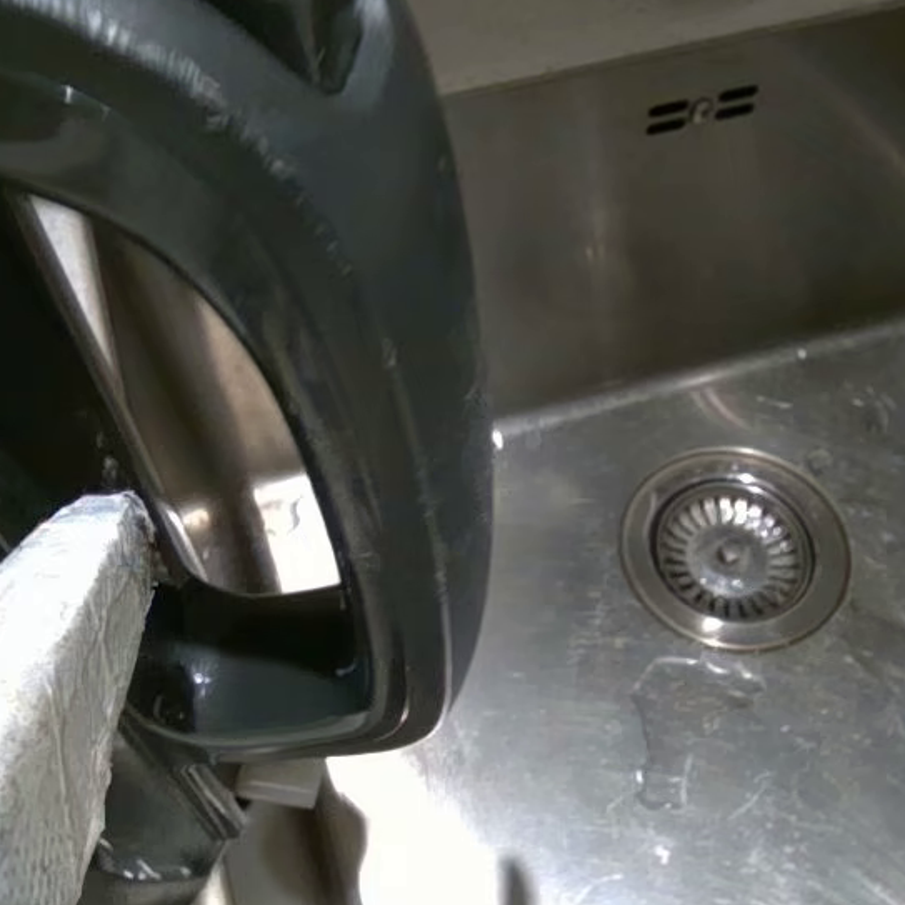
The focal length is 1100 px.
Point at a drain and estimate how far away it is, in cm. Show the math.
Position in the image: (737, 570)
Opposite edges: (622, 550), (845, 550)
Size in pixels = 845 − 622 = 223 px
Actual size ≈ 11.7 cm
Depth = focal length × actual size ÷ size in pixels = 1100 × 11.7 ÷ 223 = 57.7 cm
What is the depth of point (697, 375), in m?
0.614
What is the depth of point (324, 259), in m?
0.093
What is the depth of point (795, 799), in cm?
50.7
